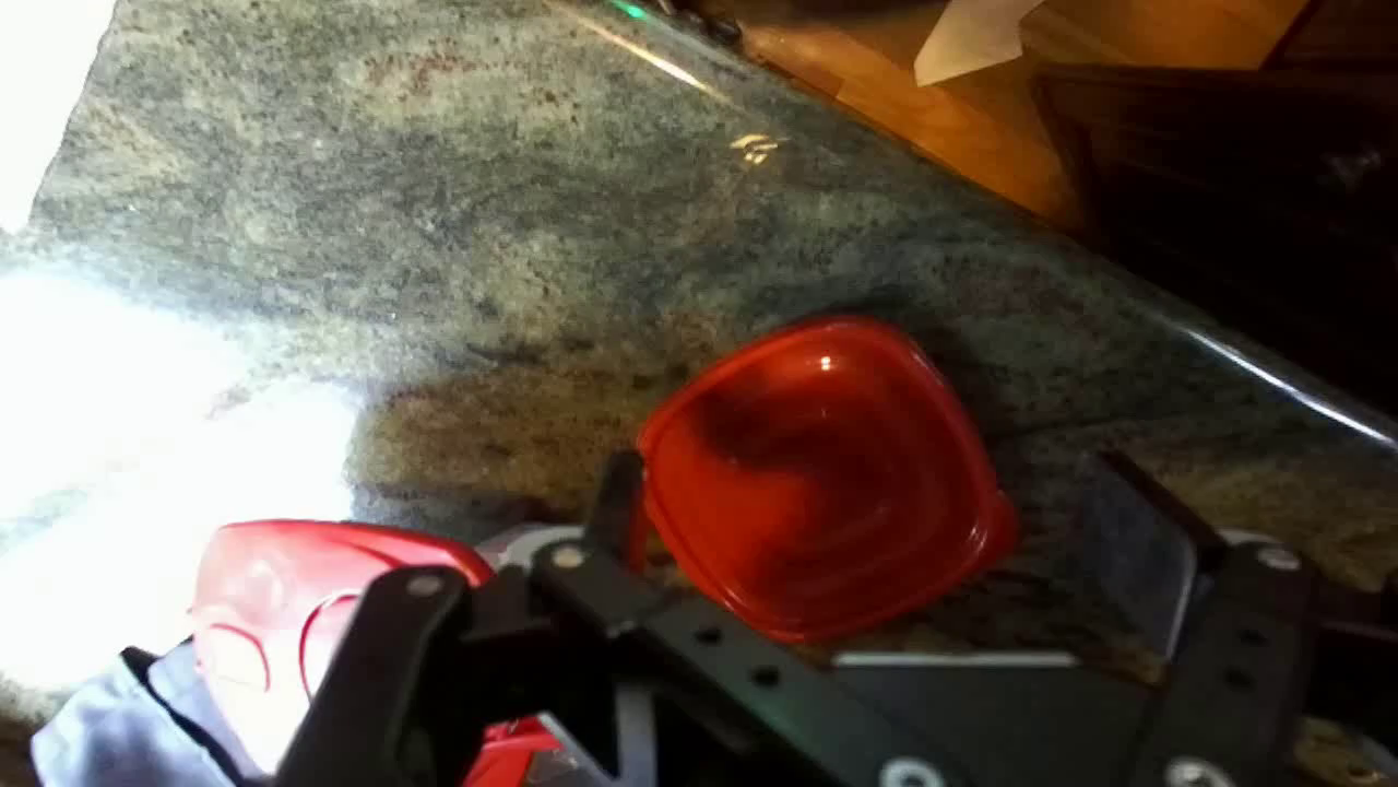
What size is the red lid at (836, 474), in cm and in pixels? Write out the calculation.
Actual span ≈ 15.7 cm
Endpoints: (680, 567), (958, 403)
Span in pixels = √((958 − 680)² + (567 − 403)²) = 323 px
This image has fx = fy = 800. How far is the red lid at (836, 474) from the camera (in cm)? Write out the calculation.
Distance = focal length × actual span / span in pixels = 800 × 15.7 / 323 = 38.9 cm
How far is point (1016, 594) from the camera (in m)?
0.42
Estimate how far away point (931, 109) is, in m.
1.22
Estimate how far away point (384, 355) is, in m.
0.41
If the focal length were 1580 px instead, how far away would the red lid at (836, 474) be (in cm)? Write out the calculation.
Distance = focal length × actual span / span in pixels = 1580 × 15.7 / 323 = 76.8 cm
